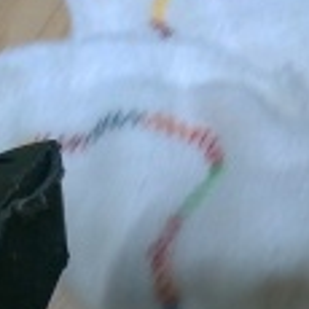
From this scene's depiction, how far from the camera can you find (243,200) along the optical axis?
11.3 cm

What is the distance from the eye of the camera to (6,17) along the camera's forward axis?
8.67 inches

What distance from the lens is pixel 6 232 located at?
0.259 feet

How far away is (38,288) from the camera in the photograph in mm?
88

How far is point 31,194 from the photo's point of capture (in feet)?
0.295

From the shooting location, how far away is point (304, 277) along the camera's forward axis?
112 millimetres

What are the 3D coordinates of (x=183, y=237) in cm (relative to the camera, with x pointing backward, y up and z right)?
(-12.2, -1.8, 0.6)

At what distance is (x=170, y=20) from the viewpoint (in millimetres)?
175

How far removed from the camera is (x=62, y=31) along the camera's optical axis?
0.683ft

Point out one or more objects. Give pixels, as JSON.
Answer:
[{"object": "cloth", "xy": [270, 76]}]
